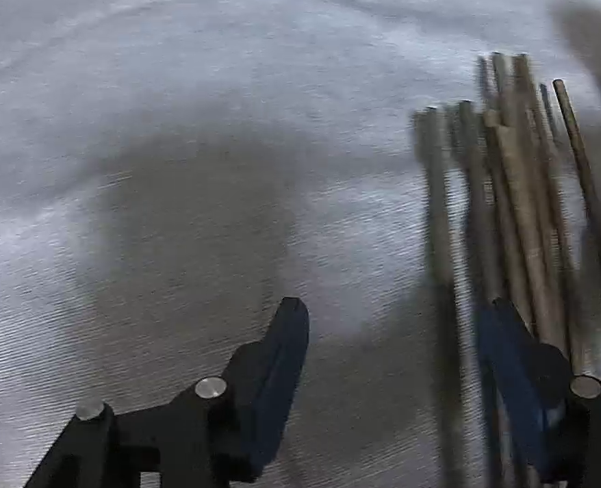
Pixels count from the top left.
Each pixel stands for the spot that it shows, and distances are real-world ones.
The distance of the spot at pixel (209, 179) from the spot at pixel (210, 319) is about 51 mm.
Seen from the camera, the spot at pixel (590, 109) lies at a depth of 153 mm.
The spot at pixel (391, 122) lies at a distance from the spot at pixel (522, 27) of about 96 mm.
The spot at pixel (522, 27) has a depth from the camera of 167 mm.
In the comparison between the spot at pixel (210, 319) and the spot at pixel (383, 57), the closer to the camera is the spot at pixel (210, 319).
